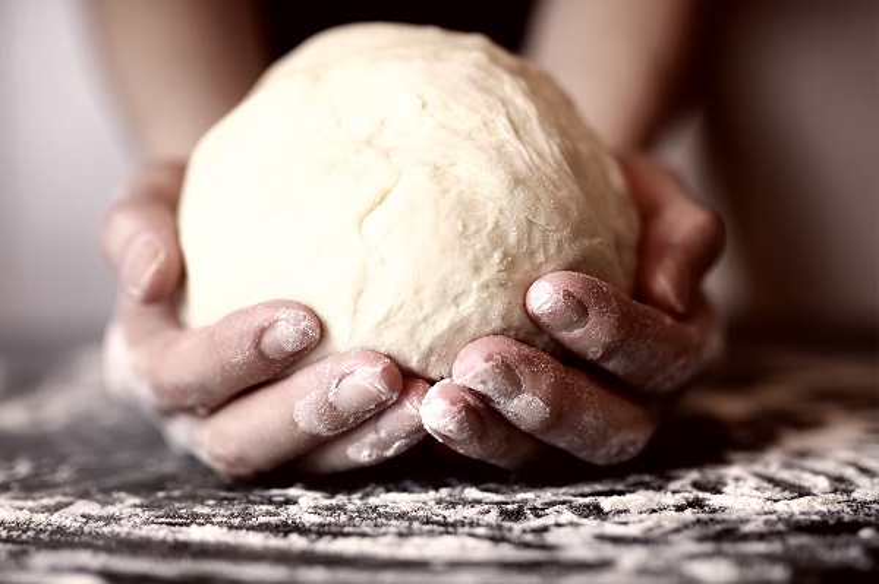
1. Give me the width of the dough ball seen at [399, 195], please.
roughly 122 mm
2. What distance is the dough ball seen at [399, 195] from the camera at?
roughly 392 mm
